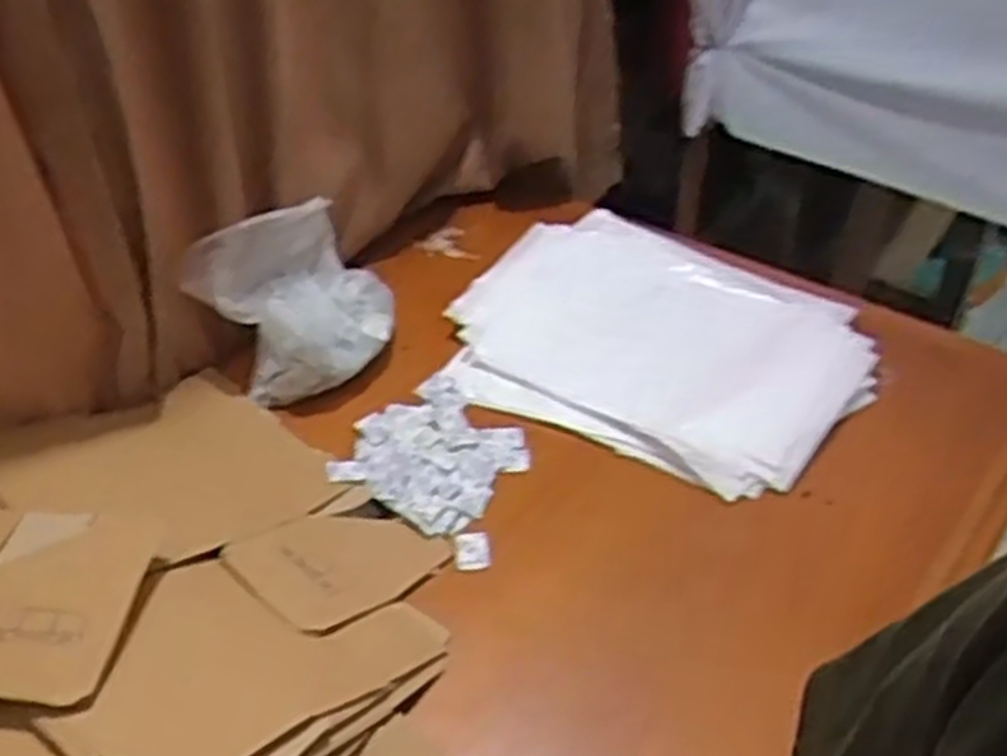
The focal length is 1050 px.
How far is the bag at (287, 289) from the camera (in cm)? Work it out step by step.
Opposite edges: (241, 221), (344, 383)
Actual span ≈ 21.1 cm
Span in the image = √((344 − 241)² + (383 − 221)²) = 192 px
Depth = focal length × actual span / span in the image = 1050 × 21.1 / 192 = 115.4 cm
